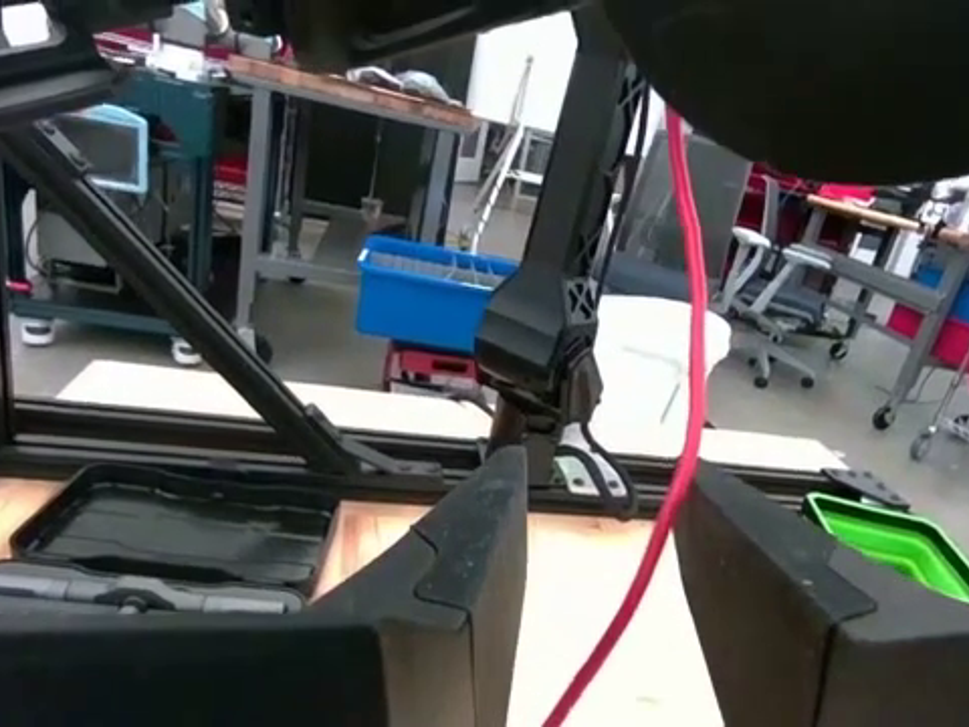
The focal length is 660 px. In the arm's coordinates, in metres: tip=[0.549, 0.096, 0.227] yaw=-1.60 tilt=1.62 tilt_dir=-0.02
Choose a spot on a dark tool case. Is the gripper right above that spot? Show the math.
Dark tool case: at (150, 544)
Spot straight below the gripper: below the picture
Gap right in the picture ≈ -0.209 m
Gap up in the picture ≈ 0.230 m
Picture right, in the arm's axes = (cos(yaw), sin(yaw)) = (cos(-1.60), sin(-1.60)) = (-0.029, -1.000)
Picture up, in the arm's axes = (-sin(yaw), cos(yaw)) = (1.000, -0.029)
Move = gap right × picture right + gap up × picture up = -0.209 × (-0.029, -1.000) + 0.230 × (1.000, -0.029) = (0.236, 0.202) m
Goal = tip + move = (0.549, 0.096) + (0.236, 0.202) = (0.785, 0.298) m
Length of the move = √(0.236² + 0.202²) = 0.311 m
Lined up (within 0.02 m)? 0.311 ≥ 0.02, so no
